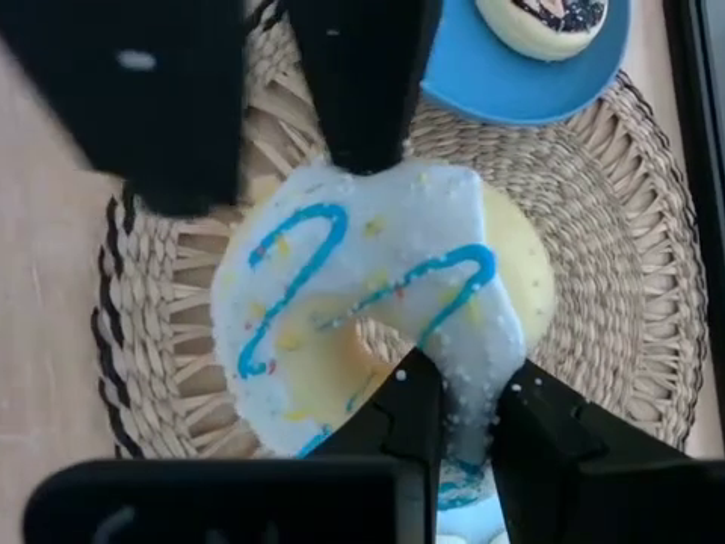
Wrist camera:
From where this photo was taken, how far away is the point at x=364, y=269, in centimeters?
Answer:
I'd estimate 8 centimetres.
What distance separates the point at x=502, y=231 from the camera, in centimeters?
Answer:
Around 8 centimetres.
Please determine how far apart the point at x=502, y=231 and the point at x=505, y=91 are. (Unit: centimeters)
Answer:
It's about 20 centimetres.
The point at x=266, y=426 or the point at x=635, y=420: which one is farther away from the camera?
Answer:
The point at x=635, y=420 is the more distant one.
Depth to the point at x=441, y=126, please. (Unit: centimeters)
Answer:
It's about 26 centimetres away.
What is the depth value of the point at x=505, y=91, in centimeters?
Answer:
About 25 centimetres.
